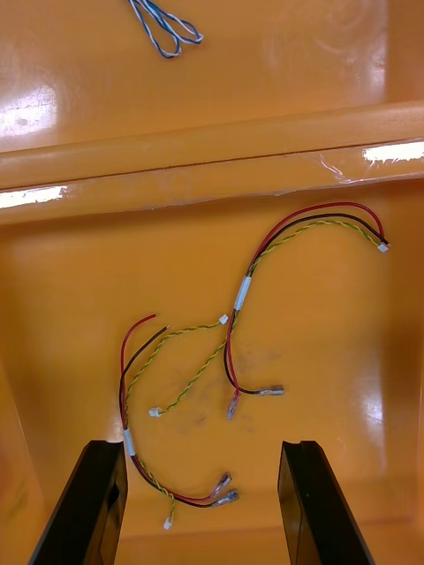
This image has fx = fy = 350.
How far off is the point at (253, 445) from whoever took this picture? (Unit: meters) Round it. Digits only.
0.26

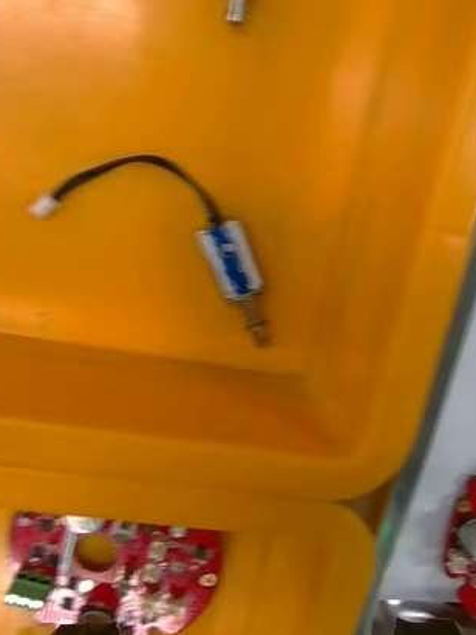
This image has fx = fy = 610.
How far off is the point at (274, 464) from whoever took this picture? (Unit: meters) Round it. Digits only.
0.19

